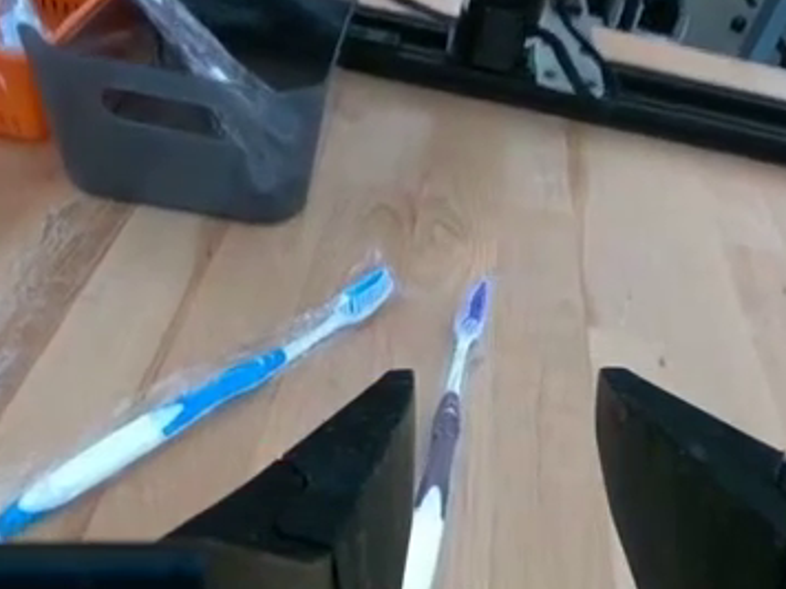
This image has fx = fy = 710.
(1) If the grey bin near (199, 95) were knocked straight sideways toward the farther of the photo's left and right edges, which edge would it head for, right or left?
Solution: right
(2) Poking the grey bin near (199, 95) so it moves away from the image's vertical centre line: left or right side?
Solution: right
